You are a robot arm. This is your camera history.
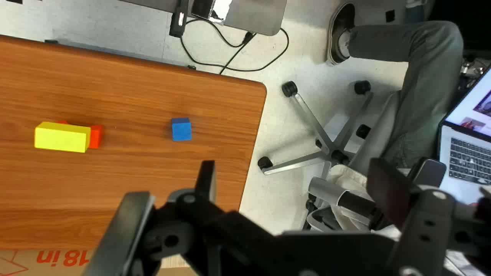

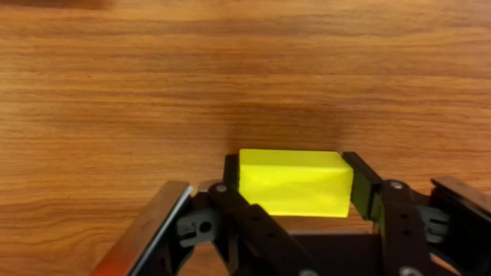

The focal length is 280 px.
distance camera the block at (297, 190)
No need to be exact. 6 in
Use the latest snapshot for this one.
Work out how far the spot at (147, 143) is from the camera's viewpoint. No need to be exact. 7 in
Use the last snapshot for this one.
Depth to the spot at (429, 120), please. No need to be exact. 7 in
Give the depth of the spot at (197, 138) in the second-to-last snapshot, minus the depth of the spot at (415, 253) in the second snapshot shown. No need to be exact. 16 in
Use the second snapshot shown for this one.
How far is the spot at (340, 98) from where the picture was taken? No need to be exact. 6 in
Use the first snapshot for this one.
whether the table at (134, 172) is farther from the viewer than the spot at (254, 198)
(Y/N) N
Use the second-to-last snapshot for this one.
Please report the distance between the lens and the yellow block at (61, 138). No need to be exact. 15 in
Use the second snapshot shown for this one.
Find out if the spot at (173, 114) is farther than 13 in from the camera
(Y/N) N
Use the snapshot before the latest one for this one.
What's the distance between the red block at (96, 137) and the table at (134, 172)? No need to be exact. 4 in
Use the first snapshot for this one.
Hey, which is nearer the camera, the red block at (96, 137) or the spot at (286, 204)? The red block at (96, 137)
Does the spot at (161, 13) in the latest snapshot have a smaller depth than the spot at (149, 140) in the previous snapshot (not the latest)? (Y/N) Y
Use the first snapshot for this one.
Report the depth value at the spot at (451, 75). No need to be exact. 28 in
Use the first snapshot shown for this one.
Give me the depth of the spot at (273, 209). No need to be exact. 56 in
